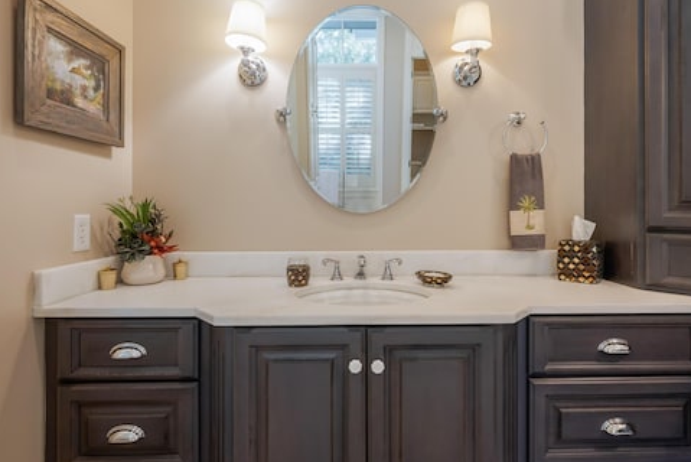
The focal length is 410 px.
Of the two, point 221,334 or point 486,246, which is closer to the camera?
point 221,334

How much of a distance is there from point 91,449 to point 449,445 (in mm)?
988

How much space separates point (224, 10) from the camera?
66.7 inches

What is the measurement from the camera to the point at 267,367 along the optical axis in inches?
42.9

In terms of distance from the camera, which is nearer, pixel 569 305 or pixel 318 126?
pixel 569 305

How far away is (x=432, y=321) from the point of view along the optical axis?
108cm

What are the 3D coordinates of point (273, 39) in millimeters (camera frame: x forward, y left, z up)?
(1681, 291, 782)

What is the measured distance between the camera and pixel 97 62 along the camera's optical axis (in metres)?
1.42

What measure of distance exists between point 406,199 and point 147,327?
1.04 metres

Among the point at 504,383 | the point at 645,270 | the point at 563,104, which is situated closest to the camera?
the point at 504,383

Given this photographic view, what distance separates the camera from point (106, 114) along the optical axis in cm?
147

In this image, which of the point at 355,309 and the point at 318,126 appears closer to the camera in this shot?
the point at 355,309

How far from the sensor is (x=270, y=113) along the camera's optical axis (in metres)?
1.69

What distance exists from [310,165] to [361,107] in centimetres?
31

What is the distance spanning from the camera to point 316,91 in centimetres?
166

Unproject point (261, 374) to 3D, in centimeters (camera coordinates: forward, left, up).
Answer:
(109, 22, -38)

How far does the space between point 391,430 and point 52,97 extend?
4.42 ft

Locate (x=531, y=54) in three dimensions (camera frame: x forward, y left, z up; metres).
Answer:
(1.67, -0.78, 0.74)

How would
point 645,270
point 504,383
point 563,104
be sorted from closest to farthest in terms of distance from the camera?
1. point 504,383
2. point 645,270
3. point 563,104

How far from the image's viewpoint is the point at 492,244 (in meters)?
1.68

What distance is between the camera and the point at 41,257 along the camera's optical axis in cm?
121

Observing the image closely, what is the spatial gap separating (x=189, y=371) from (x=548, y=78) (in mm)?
1726

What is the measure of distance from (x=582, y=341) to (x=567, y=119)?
38.8 inches
